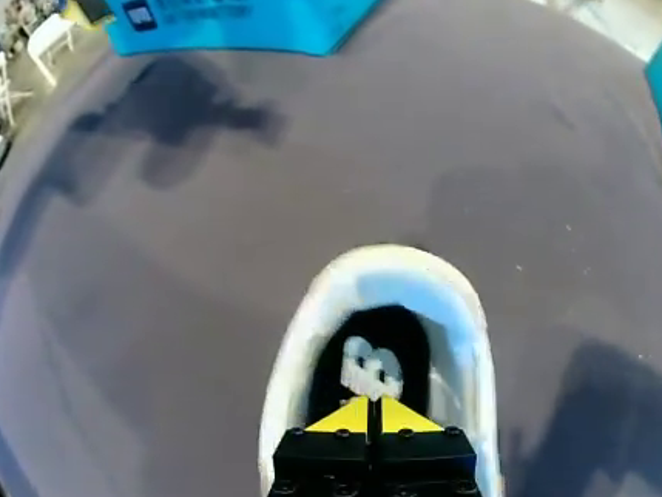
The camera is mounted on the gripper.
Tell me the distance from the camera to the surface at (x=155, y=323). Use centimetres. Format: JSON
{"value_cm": 21}
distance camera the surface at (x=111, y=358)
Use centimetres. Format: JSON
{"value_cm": 21}
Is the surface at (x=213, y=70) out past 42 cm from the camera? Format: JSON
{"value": false}
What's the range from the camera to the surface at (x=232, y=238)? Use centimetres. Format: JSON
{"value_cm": 23}
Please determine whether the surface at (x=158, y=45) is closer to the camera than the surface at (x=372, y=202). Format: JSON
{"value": false}
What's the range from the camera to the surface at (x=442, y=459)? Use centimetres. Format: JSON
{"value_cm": 6}
